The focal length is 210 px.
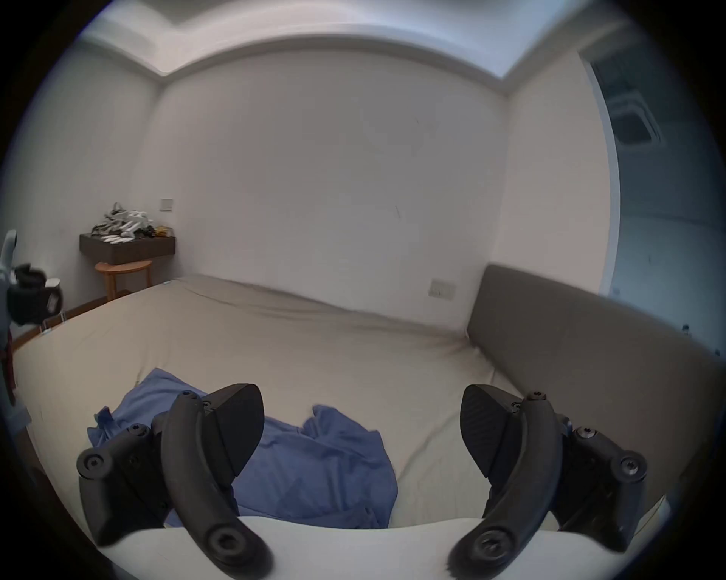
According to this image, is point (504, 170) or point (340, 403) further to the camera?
point (504, 170)

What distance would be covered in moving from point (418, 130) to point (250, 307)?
1440mm

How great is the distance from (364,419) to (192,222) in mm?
1673

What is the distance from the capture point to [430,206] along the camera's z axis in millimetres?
1203

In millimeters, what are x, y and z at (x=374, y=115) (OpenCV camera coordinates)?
(73, -1096, 1055)

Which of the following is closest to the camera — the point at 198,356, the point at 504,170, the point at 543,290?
the point at 198,356

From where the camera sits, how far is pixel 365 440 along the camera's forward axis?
0.44 m

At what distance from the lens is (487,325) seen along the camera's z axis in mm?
1101

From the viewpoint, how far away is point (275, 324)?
932 millimetres

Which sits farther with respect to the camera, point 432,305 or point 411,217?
point 432,305

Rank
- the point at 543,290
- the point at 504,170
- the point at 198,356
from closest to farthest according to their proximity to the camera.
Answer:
the point at 198,356 → the point at 543,290 → the point at 504,170

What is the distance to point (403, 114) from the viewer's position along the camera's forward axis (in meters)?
1.05

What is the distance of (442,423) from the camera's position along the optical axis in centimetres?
54.5

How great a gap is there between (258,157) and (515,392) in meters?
1.92

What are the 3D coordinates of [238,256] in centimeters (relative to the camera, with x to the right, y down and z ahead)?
(-83.3, -22.9, 127.3)

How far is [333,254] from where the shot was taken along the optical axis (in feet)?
4.18

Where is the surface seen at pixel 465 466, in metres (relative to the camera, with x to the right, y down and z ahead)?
(0.262, 0.453, 0.386)

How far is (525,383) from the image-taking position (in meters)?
0.69

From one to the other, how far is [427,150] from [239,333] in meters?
1.42

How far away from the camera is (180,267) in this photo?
4.223 feet

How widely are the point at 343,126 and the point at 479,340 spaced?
1550 mm

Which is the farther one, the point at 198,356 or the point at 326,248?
the point at 326,248

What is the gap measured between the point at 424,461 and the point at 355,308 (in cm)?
101.7
